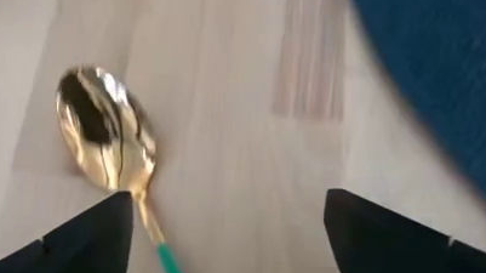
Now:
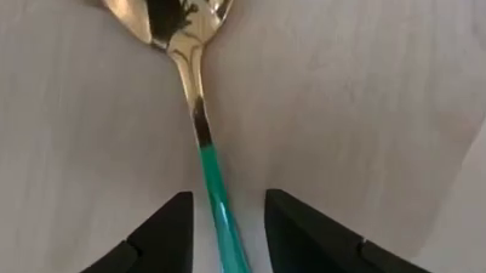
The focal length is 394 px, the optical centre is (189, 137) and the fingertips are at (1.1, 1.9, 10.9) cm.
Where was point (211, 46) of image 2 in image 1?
[151, 185]
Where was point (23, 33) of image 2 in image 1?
[35, 199]
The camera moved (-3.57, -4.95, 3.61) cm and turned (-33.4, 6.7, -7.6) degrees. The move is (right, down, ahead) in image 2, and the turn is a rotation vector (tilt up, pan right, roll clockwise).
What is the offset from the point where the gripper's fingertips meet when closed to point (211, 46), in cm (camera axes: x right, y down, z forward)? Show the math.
Match in image 1: (151, 185)
Lens distortion: small
With the camera's turn undone = (151, 185) rotated by (33.4, -6.7, 7.6) degrees = (106, -70)
Parallax in y = -70 - 46 = -116 px
Pixels from centre = -70 - 137 = -207 px
Depth = (focal length * move down - pixels from centre * move ahead) / parallax = (394 * (-4.95) - (-207) * 3.61) / (-116) = (-1950.3 - (-747.27)) / (-116) = -1203.03 / (-116) = 10.4 cm
Right of the camera = (x - centre x) * depth / focal length = (211 - 189) * 10.4 / 394 = 0.6 cm
Down from the camera = (y - centre y) * depth / focal length = (46 - 137) * 10.4 / 394 = -2.4 cm
From the fingertips = (right, down, depth) - fingertips = (0.6, -2.4, 10.4) - (1.1, 1.9, 10.9) = (-0.5, -4.3, -0.5) cm
Between the fingers? no
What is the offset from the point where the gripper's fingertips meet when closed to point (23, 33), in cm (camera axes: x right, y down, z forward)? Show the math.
Match in image 1: (35, 199)
Lens distortion: small
With the camera's turn undone = (35, 199) rotated by (33.4, -6.7, 7.6) degrees = (-33, -75)
Parallax in y = -75 - 33 = -108 px
Pixels from centre = -75 - 137 = -212 px
Depth = (focal length * move down - pixels from centre * move ahead) / parallax = (394 * (-4.95) - (-212) * 3.61) / (-108) = (-1950.3 - (-765.32)) / (-108) = -1184.98 / (-108) = 11.0 cm
Right of the camera = (x - centre x) * depth / focal length = (23 - 189) * 11.0 / 394 = -4.6 cm
Down from the camera = (y - centre y) * depth / focal length = (33 - 137) * 11.0 / 394 = -2.9 cm
From the fingertips = (right, down, depth) - fingertips = (-4.6, -2.9, 11.0) - (1.1, 1.9, 10.9) = (-5.7, -4.8, 0.1) cm
Between the fingers? no
